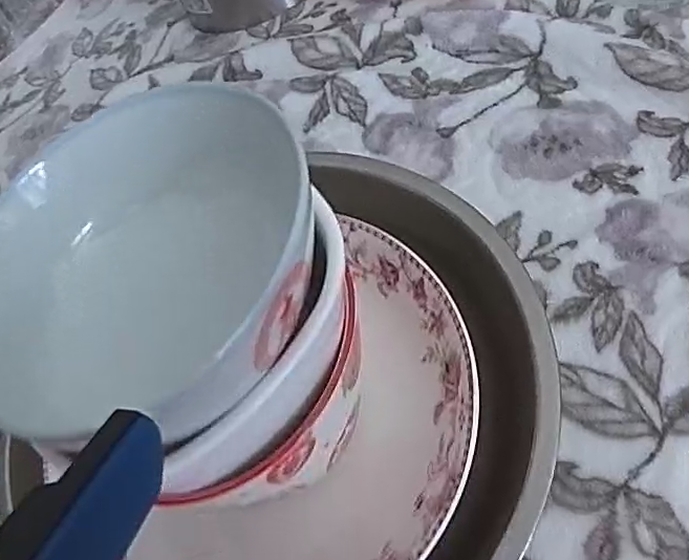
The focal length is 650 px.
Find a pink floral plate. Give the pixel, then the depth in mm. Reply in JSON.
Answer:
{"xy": [413, 412], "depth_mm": 232}

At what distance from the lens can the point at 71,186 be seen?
195 mm

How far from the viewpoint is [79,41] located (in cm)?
56.9

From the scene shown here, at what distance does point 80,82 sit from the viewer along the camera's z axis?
519mm

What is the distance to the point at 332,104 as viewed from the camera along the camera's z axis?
1.270 ft

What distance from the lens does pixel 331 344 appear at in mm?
177

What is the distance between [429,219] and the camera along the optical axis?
0.25 metres

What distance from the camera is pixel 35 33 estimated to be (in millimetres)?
591

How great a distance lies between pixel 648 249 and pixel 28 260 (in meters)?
0.25

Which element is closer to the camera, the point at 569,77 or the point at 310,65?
the point at 569,77

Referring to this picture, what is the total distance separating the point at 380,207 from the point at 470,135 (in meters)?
0.11

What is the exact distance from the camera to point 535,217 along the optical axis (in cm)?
30.1

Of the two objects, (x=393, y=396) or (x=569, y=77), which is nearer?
(x=393, y=396)

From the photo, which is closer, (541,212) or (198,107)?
(198,107)

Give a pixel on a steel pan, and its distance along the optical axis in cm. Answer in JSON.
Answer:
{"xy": [518, 328], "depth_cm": 21.3}

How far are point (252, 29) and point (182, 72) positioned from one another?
0.213 feet

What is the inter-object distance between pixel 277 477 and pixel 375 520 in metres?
0.05

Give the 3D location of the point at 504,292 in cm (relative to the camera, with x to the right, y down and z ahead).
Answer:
(5.6, 0.5, 22.2)

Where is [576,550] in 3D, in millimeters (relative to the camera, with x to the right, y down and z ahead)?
(84, 104, 217)
